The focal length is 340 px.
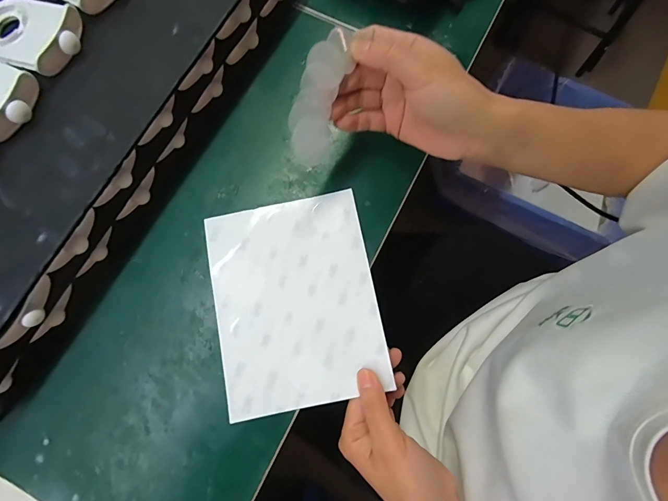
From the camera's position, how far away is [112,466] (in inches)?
10.88

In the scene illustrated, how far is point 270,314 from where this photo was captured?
295 mm

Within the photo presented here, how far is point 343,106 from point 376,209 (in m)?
0.093

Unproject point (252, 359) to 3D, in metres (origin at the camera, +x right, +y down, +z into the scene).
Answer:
(-0.068, 0.092, 0.289)

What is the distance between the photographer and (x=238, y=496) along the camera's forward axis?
0.271 meters

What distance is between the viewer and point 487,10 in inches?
13.87

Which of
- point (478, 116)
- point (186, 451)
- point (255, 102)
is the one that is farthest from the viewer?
point (255, 102)

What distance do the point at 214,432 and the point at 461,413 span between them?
21.2 centimetres

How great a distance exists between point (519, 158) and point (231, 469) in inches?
13.26

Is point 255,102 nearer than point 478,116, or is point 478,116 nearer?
point 478,116

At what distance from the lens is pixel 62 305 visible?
0.961ft

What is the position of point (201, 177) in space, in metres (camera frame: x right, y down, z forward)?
(-0.124, -0.069, 0.321)

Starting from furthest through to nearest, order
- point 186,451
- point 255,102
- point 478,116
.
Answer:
point 255,102 → point 186,451 → point 478,116

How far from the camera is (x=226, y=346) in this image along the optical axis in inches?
11.43

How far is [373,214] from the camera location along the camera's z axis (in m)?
0.311

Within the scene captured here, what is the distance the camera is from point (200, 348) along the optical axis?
292 millimetres

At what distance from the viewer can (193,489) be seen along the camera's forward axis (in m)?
0.271

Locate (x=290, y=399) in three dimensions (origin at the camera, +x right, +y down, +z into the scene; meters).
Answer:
(-0.036, 0.123, 0.283)

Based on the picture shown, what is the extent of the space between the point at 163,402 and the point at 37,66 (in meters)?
0.282

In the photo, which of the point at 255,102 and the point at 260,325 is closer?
the point at 260,325

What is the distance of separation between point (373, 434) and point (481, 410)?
100 mm

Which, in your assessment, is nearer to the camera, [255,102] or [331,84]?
[331,84]

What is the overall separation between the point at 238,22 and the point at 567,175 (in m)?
0.315
